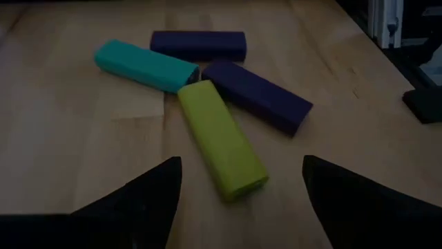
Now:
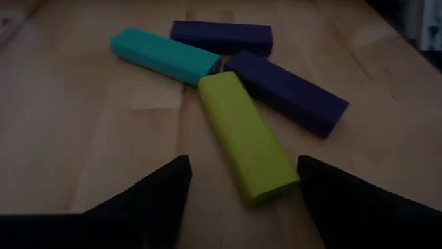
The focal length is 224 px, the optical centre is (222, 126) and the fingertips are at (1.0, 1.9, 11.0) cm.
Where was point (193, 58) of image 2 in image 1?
[173, 69]
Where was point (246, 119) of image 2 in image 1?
[220, 125]
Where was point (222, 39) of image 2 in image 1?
[200, 48]
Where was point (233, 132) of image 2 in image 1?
[209, 138]
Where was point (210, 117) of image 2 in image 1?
[190, 124]
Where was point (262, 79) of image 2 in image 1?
[236, 85]
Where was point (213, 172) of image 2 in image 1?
[195, 173]
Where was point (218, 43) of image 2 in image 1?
[196, 51]
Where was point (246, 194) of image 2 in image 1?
[223, 189]
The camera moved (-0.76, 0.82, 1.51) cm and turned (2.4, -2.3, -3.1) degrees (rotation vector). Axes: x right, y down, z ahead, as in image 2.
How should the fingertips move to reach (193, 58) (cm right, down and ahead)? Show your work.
In image 1: (173, 69)
Lens distortion: small
With the camera's turn undone = (173, 69) rotated by (-2.4, 2.3, 3.1) degrees = (186, 77)
Parallax in y = 77 - 58 = 19 px
Pixels from centre = 77 - 126 = -49 px
Depth = (focal length * move down - pixels from centre * move ahead) / parallax = (224 * 0.82 - (-49) * 1.51) / 19 = (183.68 - (-73.99)) / 19 = 257.67 / 19 = 13.6 cm
Right of the camera = (x - centre x) * depth / focal length = (193 - 222) * 13.6 / 224 = -1.8 cm
Down from the camera = (y - centre y) * depth / focal length = (58 - 126) * 13.6 / 224 = -4.1 cm
From the fingertips = (right, down, depth) - fingertips = (-1.8, -4.1, 13.6) - (1.0, 1.9, 11.0) = (-2.8, -6.0, 2.6) cm
Between the fingers? no
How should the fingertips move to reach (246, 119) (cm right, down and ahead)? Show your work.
In image 1: (220, 125)
Lens distortion: small
With the camera's turn undone = (220, 125) rotated by (-2.4, 2.3, 3.1) degrees = (229, 135)
Parallax in x = 229 - 246 = -17 px
Pixels from centre = 229 - 222 = 7 px
Depth = (focal length * move right - pixels from centre * move ahead) / parallax = (224 * (-0.76) - 7 * 1.51) / (-17) = (-170.24 - 10.57) / (-17) = -180.81 / (-17) = 10.6 cm
Right of the camera = (x - centre x) * depth / focal length = (246 - 222) * 10.6 / 224 = 1.1 cm
Down from the camera = (y - centre y) * depth / focal length = (119 - 126) * 10.6 / 224 = -0.3 cm
From the fingertips = (right, down, depth) - fingertips = (1.1, -0.3, 10.6) - (1.0, 1.9, 11.0) = (0.1, -2.2, -0.4) cm
Between the fingers? no
